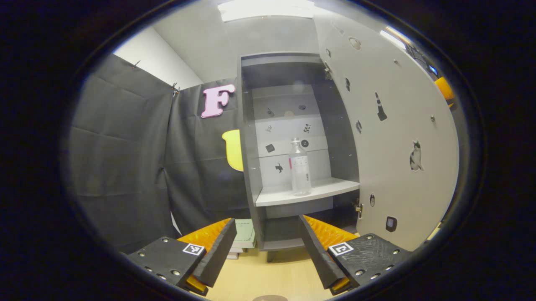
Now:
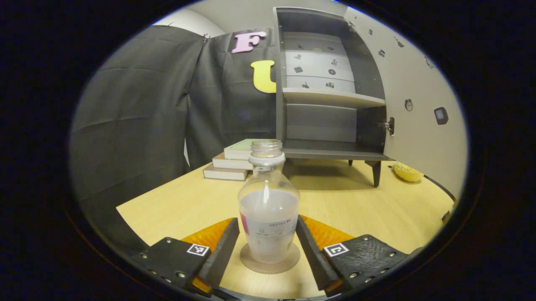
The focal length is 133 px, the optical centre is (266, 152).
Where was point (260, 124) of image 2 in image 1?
[239, 202]
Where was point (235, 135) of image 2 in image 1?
[219, 212]
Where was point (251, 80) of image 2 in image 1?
[225, 157]
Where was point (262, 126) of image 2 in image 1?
[241, 204]
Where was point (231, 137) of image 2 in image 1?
[215, 214]
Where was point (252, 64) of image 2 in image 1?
[223, 135]
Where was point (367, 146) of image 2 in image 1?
[347, 217]
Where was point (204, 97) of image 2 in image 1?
[180, 173]
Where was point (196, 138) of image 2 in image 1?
[181, 213]
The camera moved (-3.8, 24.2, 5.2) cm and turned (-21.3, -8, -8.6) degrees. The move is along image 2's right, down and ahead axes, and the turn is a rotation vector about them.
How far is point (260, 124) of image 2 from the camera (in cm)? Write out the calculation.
Same point in image 1: (239, 202)
Lens distortion: too large to triangulate
Estimated depth ≈ 87.8 cm
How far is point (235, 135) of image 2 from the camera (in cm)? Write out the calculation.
Same point in image 1: (219, 212)
Lens distortion: too large to triangulate
Estimated depth ≈ 93.3 cm
